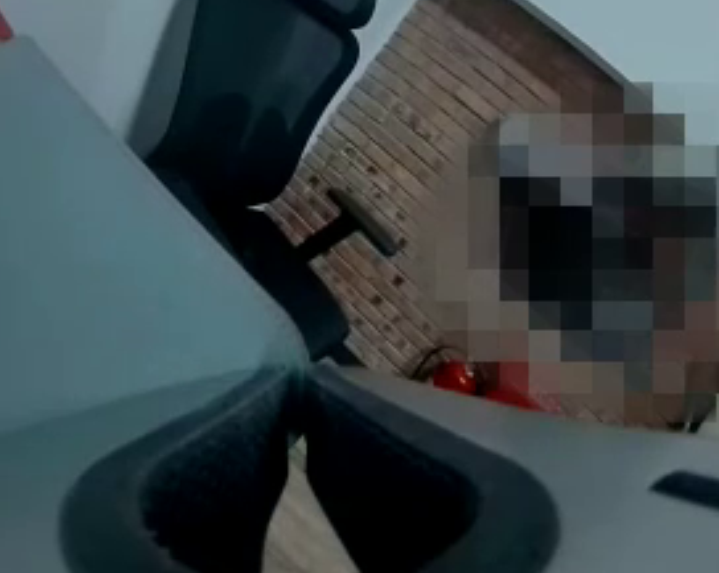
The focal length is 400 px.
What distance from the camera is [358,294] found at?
1548mm

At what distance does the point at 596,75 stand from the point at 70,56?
143.3 cm

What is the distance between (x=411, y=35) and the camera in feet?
3.84

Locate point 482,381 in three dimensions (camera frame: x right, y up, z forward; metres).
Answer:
(0.417, -0.329, 1.396)

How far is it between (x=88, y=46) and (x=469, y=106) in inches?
44.25

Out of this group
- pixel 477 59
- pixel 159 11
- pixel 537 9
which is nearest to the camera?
pixel 159 11

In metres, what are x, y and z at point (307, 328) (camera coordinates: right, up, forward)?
(-0.113, -0.097, 0.907)

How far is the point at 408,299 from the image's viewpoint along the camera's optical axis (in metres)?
1.50

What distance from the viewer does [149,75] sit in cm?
69.3

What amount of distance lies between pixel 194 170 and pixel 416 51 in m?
0.87

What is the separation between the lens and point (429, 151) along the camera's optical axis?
4.275ft

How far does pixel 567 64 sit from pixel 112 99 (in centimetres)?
131.4

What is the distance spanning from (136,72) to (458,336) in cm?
133.1

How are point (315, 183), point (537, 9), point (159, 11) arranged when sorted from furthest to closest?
point (315, 183)
point (537, 9)
point (159, 11)

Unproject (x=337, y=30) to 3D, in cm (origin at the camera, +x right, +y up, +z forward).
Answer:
(-3.8, 63.3, 85.6)

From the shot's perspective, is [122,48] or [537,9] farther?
[537,9]

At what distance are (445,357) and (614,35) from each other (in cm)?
120.3

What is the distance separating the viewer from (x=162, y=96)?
78.4 centimetres

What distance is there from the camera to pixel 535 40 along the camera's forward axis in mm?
1095

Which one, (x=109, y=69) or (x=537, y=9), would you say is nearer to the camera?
(x=109, y=69)

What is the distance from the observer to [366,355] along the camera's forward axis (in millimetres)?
1625

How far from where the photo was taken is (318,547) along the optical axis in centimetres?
103.8
